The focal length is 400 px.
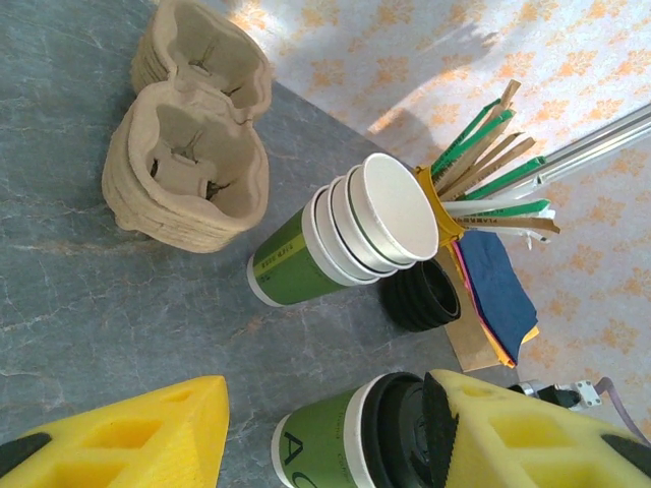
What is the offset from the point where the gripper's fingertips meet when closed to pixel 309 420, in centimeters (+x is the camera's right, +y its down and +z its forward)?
(-0.9, 9.5, 20.2)

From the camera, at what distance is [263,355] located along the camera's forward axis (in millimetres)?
356

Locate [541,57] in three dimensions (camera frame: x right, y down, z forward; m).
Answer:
(0.326, -0.277, 0.585)

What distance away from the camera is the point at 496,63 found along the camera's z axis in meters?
0.589

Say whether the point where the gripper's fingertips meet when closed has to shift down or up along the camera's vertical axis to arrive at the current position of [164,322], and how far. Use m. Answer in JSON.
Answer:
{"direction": "down", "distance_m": 0.025}

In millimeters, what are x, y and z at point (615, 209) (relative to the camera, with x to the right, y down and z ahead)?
(528, -63, 708)

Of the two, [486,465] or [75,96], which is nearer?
[486,465]

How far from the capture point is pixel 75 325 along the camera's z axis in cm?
26.3

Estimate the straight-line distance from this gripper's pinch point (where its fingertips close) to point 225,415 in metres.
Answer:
0.024

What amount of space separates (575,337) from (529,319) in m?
0.121

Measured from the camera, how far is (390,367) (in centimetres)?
46.9

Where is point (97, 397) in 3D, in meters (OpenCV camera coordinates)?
(-0.144, 0.098, 0.256)

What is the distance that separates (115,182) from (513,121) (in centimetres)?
67.3

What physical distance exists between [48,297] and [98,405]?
0.077 m

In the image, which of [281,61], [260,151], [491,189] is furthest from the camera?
[281,61]

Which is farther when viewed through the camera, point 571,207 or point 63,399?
point 571,207

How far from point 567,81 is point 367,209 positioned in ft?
1.849

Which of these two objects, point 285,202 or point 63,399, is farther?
point 285,202

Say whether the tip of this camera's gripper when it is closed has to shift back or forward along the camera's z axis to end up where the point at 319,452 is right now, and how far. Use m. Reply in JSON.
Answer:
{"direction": "forward", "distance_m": 0.179}

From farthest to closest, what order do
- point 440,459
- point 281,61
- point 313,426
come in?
point 281,61
point 313,426
point 440,459

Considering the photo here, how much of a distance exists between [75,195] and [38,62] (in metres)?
0.119

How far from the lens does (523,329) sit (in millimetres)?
629

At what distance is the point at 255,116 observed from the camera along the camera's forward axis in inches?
13.58

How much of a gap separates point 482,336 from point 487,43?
40.8 cm

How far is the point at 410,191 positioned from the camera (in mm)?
320

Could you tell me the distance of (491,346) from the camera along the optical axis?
542 mm

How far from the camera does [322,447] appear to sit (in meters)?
0.270
